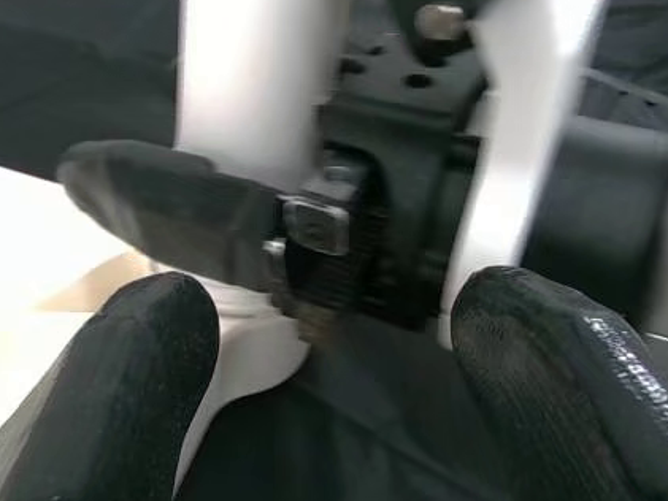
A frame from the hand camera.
The camera sees the surface at column 457, row 42 at a depth of 96 millimetres.
The camera sees the surface at column 249, row 73 at a depth of 119 millimetres.
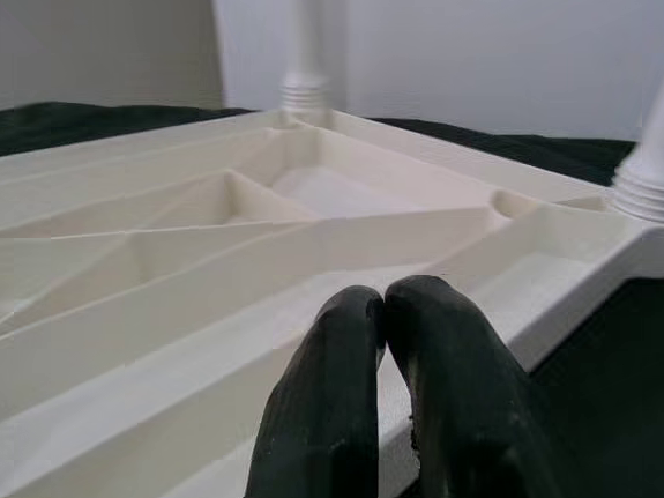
The camera sees the surface at column 512, row 358 at a depth of 69 millimetres.
The camera sees the surface at column 378, row 347 at a depth of 78 millimetres.
